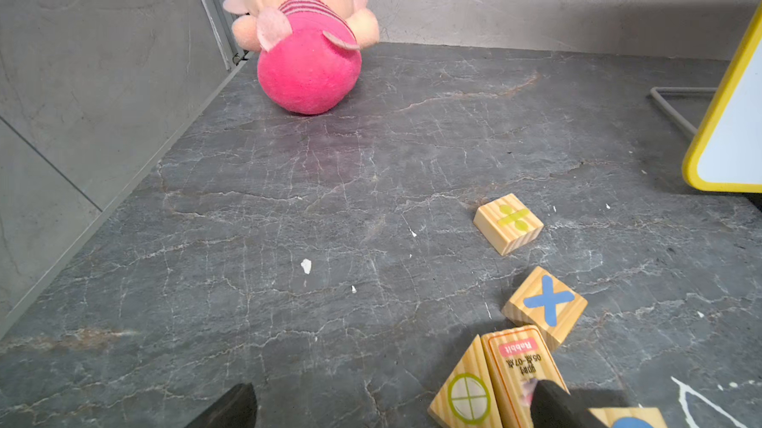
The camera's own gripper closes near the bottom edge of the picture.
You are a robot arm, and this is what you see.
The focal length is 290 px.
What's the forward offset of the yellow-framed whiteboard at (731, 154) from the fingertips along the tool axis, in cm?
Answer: 12.1 cm
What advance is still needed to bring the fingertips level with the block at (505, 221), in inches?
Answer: 4.0 in
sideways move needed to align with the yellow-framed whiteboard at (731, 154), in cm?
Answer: 21.4 cm to the right
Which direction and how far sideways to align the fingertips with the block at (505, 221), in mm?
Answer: 70 mm to the right
